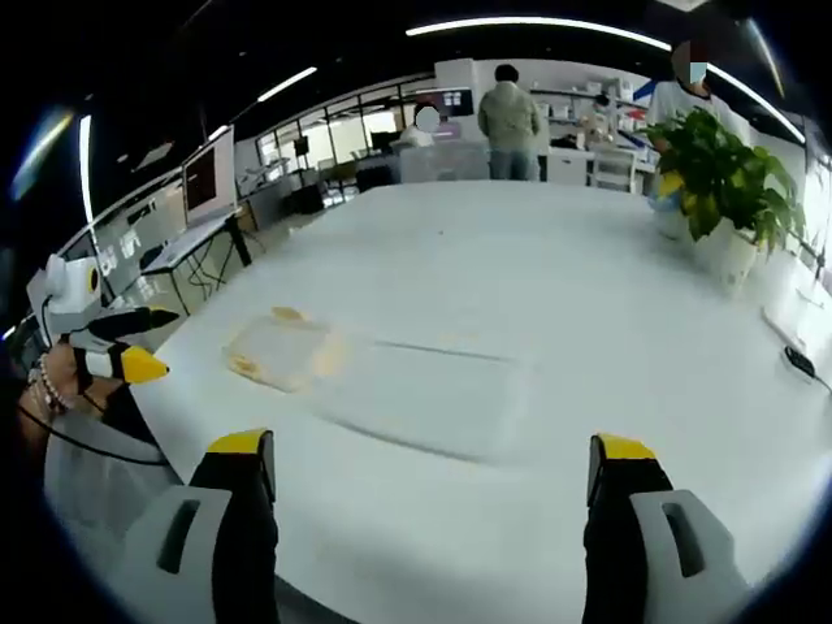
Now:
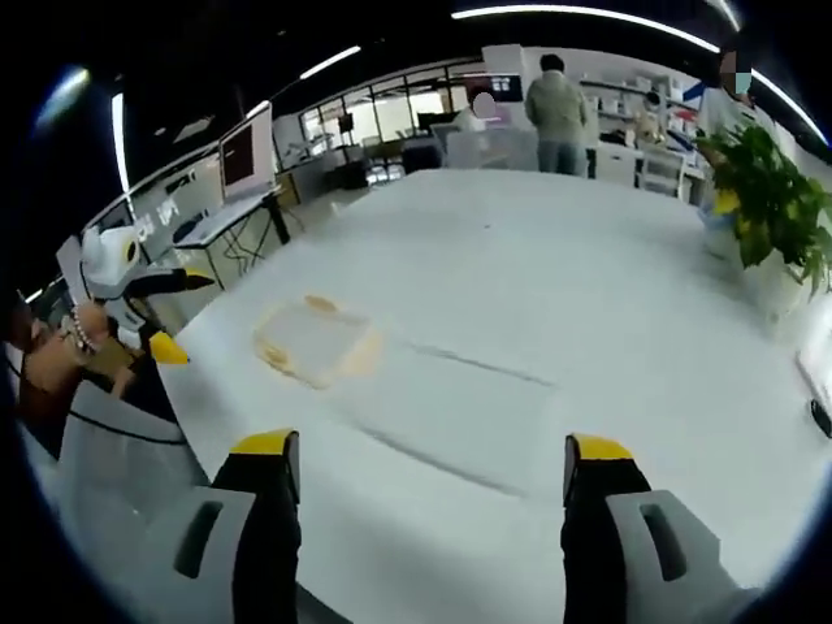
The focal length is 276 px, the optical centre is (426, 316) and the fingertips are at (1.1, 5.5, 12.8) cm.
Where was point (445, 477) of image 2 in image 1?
[420, 456]
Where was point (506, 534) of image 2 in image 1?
[488, 506]
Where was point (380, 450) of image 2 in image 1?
[355, 439]
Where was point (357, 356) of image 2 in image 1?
[326, 358]
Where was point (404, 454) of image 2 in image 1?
[380, 440]
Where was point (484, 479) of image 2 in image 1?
[457, 453]
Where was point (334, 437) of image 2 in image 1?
[308, 434]
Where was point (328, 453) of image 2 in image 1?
[303, 450]
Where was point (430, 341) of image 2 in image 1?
[398, 336]
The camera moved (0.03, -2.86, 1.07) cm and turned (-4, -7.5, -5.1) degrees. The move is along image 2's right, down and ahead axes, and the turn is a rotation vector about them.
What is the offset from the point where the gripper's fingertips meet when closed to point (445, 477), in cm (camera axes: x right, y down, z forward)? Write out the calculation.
In image 1: (420, 456)
Lens distortion: too large to triangulate
Depth by eye ≈ 19.1 cm
Right of the camera ≈ 1.5 cm
Down from the camera ≈ 12.7 cm
From the fingertips = (right, down, depth) − fingertips = (1.5, 12.7, 19.1) − (1.1, 5.5, 12.8) = (0.4, 7.2, 6.3) cm
If I closed now, would that point be between the fingertips? no
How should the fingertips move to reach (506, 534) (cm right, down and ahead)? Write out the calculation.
In image 1: (488, 506)
Lens distortion: too large to triangulate
Depth by eye ≈ 14.6 cm
Right of the camera ≈ 5.7 cm
Down from the camera ≈ 15.7 cm
From the fingertips = (right, down, depth) − fingertips = (5.7, 15.7, 14.6) − (1.1, 5.5, 12.8) = (4.6, 10.2, 1.8) cm
If I closed now, would that point be between the fingertips? no
